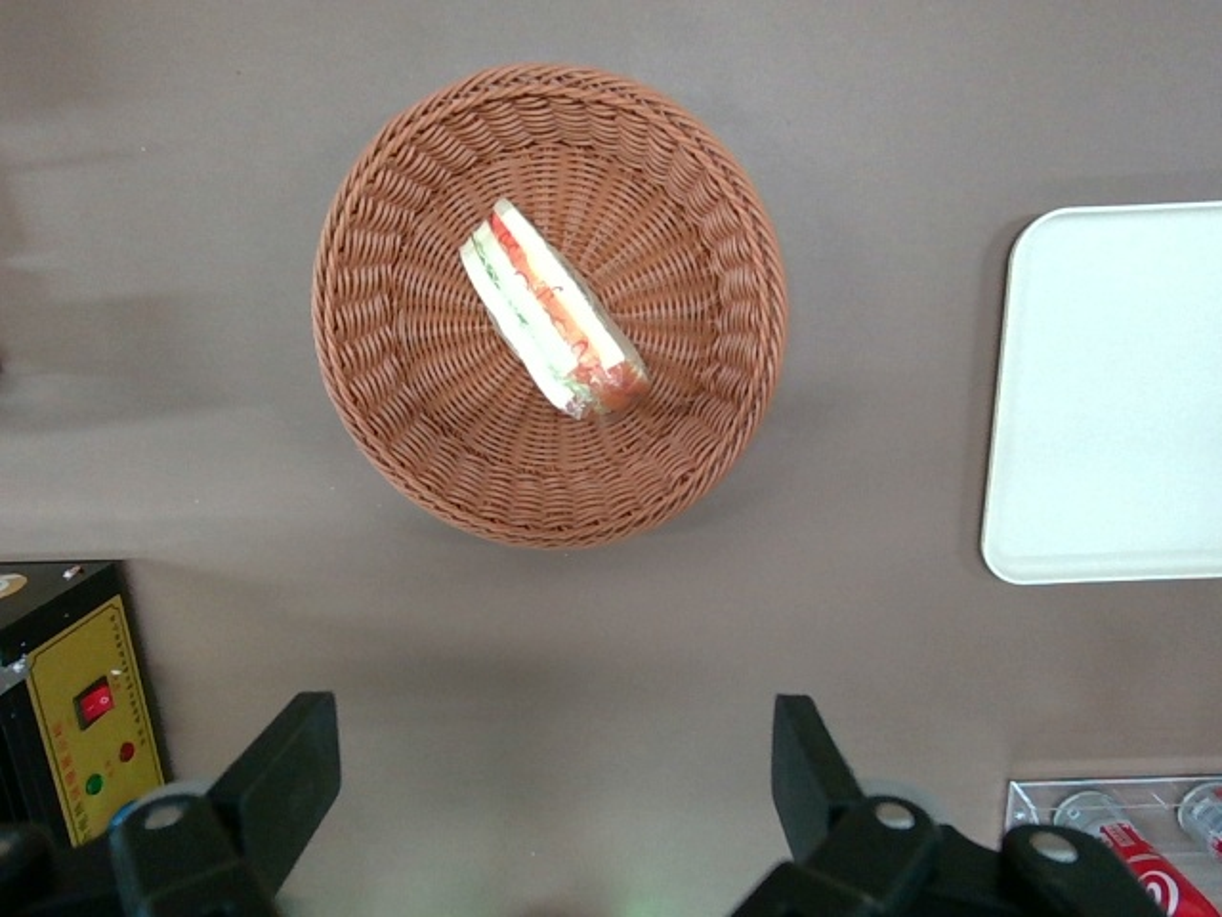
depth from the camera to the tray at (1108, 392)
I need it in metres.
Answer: I'd say 0.514 m.
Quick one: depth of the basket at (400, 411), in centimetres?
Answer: The depth is 50.2 cm.
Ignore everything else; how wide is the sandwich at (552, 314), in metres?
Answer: Around 0.055 m across.
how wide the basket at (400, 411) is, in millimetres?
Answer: About 289 mm, judging by the image.
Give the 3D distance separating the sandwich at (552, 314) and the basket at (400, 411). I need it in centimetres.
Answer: Somewhere around 15.1 cm.
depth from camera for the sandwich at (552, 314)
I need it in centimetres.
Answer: About 41.2 cm from the camera.
